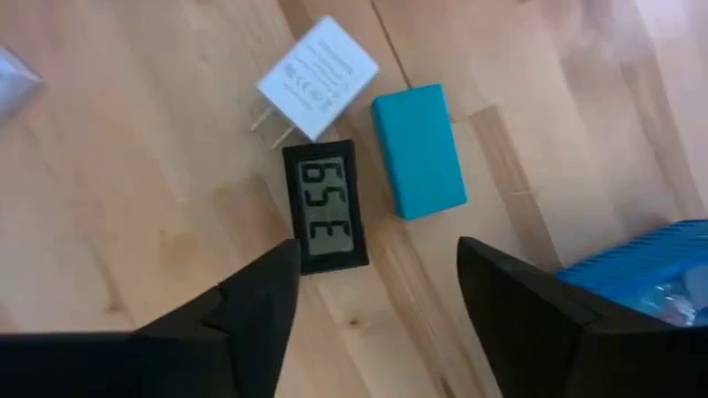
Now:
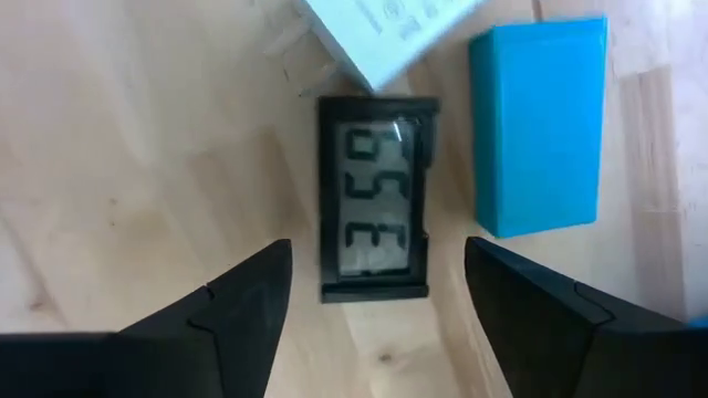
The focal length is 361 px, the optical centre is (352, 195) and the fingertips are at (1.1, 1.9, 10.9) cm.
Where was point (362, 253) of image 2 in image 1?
[322, 241]
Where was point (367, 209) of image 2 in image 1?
[322, 212]
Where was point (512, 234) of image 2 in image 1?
[415, 217]
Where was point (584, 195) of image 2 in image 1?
[454, 186]
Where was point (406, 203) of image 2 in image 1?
[345, 206]
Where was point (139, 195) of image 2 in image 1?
[179, 225]
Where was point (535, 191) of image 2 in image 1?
[423, 187]
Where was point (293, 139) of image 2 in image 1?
[271, 177]
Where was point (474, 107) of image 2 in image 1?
[380, 143]
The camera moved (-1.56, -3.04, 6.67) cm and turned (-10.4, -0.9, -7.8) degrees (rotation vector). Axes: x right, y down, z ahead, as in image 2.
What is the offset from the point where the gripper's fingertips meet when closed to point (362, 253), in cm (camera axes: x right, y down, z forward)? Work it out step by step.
In image 1: (322, 241)
Lens distortion: small
Corrected for the turn = (322, 241) rotated by (10.4, 0.9, 7.8) degrees = (326, 171)
Disparity in y = 171 - 253 = -82 px
Pixels from centre = 171 - 195 = -24 px
Depth = (focal length * move down - pixels from centre * move ahead) / disparity = (361 * (-3.04) - (-24) * 6.67) / (-82) = (-1097.44 - (-160.08)) / (-82) = -937.36 / (-82) = 11.4 cm
Right of the camera = (x - centre x) * depth / focal length = (362 - 352) * 11.4 / 361 = 0.3 cm
Down from the camera = (y - centre y) * depth / focal length = (253 - 195) * 11.4 / 361 = 1.8 cm
From the fingertips = (right, down, depth) - fingertips = (0.3, 1.8, 11.4) - (1.1, 1.9, 10.9) = (-0.8, -0.1, 0.5) cm
Between the fingers? maybe
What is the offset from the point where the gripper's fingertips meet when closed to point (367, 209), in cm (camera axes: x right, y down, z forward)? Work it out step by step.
In image 1: (322, 212)
Lens distortion: small
Corrected for the turn = (322, 212) rotated by (10.4, 0.9, 7.8) degrees = (330, 142)
Disparity in y = 142 - 209 = -67 px
Pixels from centre = 142 - 195 = -53 px
Depth = (focal length * move down - pixels from centre * move ahead) / disparity = (361 * (-3.04) - (-53) * 6.67) / (-67) = (-1097.44 - (-353.51)) / (-67) = -743.93 / (-67) = 11.1 cm
Right of the camera = (x - centre x) * depth / focal length = (367 - 352) * 11.1 / 361 = 0.5 cm
Down from the camera = (y - centre y) * depth / focal length = (209 - 195) * 11.1 / 361 = 0.4 cm
From the fingertips = (right, down, depth) - fingertips = (0.5, 0.4, 11.1) - (1.1, 1.9, 10.9) = (-0.6, -1.5, 0.2) cm
Between the fingers? maybe
